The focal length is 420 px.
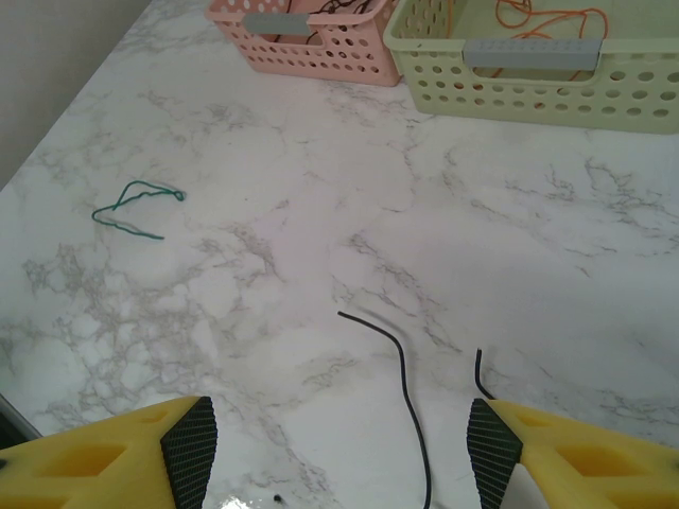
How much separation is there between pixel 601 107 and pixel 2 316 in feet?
1.976

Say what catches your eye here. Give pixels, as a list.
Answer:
- green cable [127, 197]
- loose black cable [404, 384]

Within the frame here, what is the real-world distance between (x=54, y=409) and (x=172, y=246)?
0.179 meters

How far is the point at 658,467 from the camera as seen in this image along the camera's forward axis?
0.062 metres

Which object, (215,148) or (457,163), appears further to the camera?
(215,148)

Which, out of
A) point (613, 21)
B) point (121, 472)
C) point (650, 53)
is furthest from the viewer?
point (613, 21)

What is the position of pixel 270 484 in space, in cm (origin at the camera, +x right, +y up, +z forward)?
(-4.7, -15.1, 27.8)

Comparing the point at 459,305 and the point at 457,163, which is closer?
the point at 459,305

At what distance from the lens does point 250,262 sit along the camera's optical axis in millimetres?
367

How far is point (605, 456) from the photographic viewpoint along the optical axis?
0.070 metres

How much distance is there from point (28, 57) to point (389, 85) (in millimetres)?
572

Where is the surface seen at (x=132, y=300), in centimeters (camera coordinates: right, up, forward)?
(-19.8, -4.1, 39.8)

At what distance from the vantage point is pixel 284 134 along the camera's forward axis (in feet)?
1.390

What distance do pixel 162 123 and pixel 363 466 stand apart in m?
0.452

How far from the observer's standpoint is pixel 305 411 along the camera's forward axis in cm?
29.1

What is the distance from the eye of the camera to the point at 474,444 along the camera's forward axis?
92 millimetres

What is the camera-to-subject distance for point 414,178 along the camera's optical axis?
0.344 m

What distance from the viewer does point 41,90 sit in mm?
640
